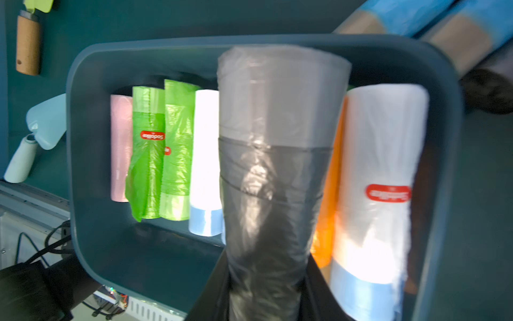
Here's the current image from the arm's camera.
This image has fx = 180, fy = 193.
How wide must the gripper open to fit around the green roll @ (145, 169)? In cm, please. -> 3.5 centimeters
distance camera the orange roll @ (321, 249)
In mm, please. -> 136 millimeters
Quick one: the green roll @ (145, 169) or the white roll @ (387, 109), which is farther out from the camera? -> the green roll
